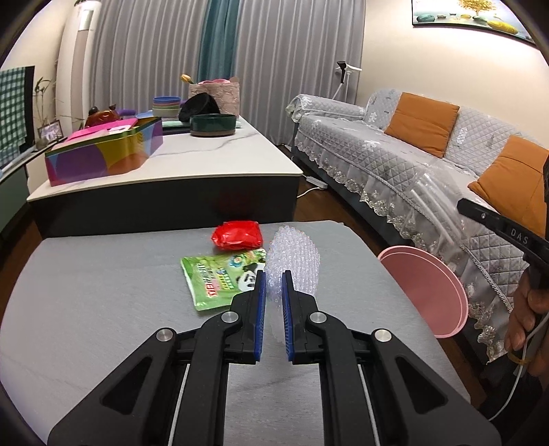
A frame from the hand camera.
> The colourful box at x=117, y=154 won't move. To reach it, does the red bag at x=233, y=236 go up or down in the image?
up
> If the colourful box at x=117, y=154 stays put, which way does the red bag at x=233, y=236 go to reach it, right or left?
left
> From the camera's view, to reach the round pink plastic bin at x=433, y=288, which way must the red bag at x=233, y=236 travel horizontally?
right
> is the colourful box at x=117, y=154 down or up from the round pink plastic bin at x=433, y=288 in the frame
up
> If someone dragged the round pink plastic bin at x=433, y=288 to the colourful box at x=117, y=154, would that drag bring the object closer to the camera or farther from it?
closer
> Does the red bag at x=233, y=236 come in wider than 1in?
yes
